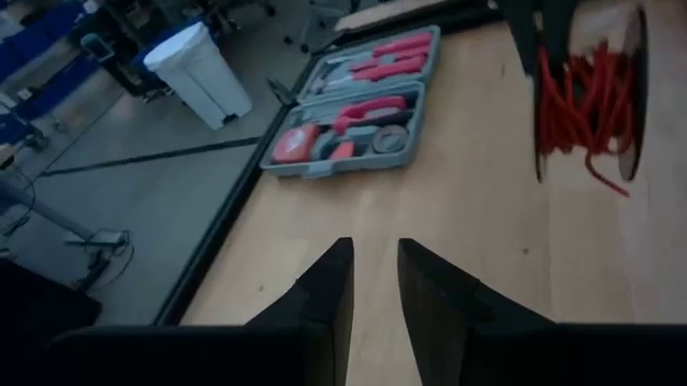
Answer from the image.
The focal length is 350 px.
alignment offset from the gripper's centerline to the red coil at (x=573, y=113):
right by 0.078 m, up by 0.040 m
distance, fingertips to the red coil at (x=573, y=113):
0.096 m
